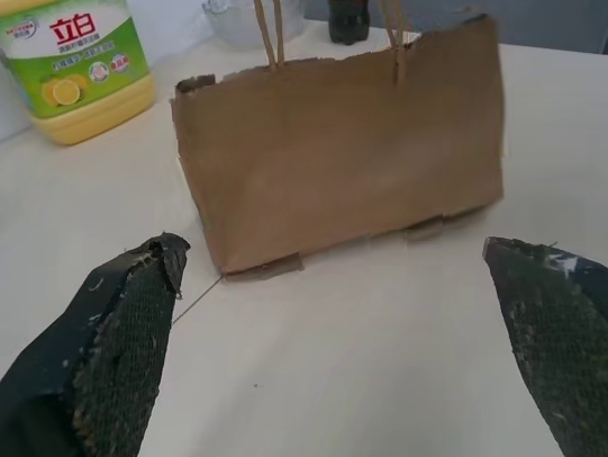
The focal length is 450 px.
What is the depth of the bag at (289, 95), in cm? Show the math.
Real size ~ 19.8 cm
Opposite edges: (176, 125), (496, 41)
Size in the image = sqrt((496 - 176)**2 + (125 - 41)**2) = 331 px
Depth = focal length * real size / size in the image = 450 * 19.8 / 331 = 26.9 cm
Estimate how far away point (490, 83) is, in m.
0.280
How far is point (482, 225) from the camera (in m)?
0.340
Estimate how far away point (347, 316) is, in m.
0.295
